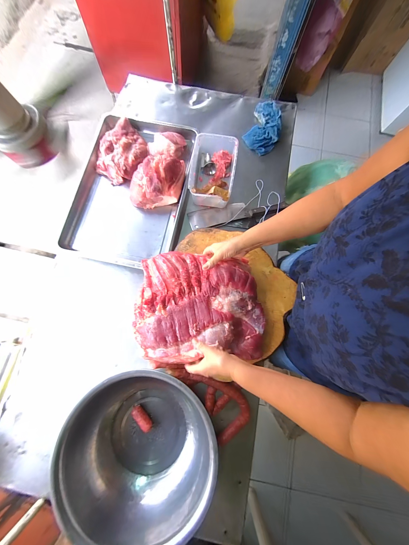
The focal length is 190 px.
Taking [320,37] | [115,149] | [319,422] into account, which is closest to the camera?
[319,422]

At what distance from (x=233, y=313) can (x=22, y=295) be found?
1.694 metres

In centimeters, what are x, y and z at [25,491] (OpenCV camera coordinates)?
(-49.2, 60.4, 50.7)

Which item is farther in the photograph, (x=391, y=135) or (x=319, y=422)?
(x=391, y=135)

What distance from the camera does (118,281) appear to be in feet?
2.140

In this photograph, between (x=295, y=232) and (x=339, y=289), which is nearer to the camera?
(x=339, y=289)

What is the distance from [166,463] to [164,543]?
0.133 meters

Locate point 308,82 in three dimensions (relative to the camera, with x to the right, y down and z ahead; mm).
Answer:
(908, -1651, 1678)

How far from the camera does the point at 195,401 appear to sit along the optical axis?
0.455 meters

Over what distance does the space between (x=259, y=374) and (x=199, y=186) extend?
66.8cm

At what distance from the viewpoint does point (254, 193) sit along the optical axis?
738 mm

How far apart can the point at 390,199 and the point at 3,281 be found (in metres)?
2.131

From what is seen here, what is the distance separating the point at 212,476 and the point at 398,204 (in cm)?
58.3

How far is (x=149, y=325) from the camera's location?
494mm

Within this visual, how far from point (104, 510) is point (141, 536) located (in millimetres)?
102

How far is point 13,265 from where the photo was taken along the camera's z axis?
1.469 m

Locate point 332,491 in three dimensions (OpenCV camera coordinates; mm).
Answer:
(732, 1258, 1064)

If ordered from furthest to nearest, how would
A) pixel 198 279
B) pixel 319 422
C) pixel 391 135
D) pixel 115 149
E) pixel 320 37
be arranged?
1. pixel 391 135
2. pixel 320 37
3. pixel 115 149
4. pixel 198 279
5. pixel 319 422

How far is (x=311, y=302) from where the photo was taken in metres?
0.339

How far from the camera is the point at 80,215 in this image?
0.703 meters

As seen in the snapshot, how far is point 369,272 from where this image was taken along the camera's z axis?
0.715ft

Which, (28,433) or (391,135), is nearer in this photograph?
(28,433)

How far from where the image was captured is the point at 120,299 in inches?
25.50
